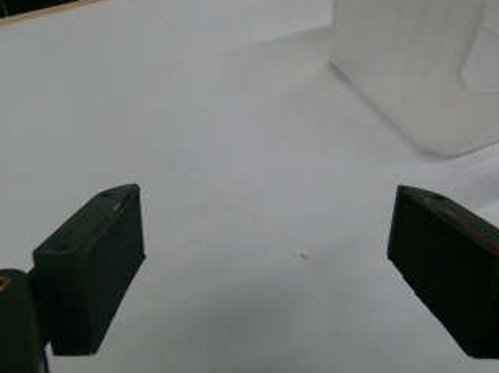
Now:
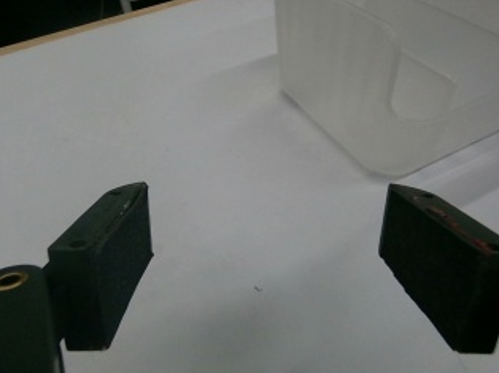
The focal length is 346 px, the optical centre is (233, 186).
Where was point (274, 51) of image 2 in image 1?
[326, 22]
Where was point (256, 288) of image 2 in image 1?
[303, 256]
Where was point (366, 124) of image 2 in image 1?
[427, 97]
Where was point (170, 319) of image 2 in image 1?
[215, 280]
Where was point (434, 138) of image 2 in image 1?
out of view
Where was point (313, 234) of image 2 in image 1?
[362, 208]
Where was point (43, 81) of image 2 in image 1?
[86, 42]
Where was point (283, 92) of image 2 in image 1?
[332, 65]
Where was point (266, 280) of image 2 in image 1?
[312, 249]
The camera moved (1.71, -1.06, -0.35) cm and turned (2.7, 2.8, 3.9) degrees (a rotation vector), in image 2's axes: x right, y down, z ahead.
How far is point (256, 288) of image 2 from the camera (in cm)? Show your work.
In image 1: (303, 256)
Lens distortion: small
Without the rotation = (303, 256) rotated by (-2.7, -2.8, -3.9) degrees = (291, 268)
Shift in x = 291 − 256 = 35 px
Pixels from centre = 291 − 233 = 58 px
Depth = (focal length × move right − pixels from centre × move ahead) ÷ shift = (346 × 1.71 − 58 × (-0.35)) ÷ 35 = (591.66 − (-20.3)) ÷ 35 = 611.96 ÷ 35 = 17.5 cm
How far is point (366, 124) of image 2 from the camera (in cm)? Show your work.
In image 1: (427, 97)
Lens distortion: small
Without the rotation = (427, 97) rotated by (-2.7, -2.8, -3.9) degrees = (398, 104)
Shift in x = 398 − 366 = 32 px
Pixels from centre = 398 − 233 = 165 px
Depth = (focal length × move right − pixels from centre × move ahead) ÷ shift = (346 × 1.71 − 165 × (-0.35)) ÷ 32 = (591.66 − (-57.75)) ÷ 32 = 649.41 ÷ 32 = 20.3 cm
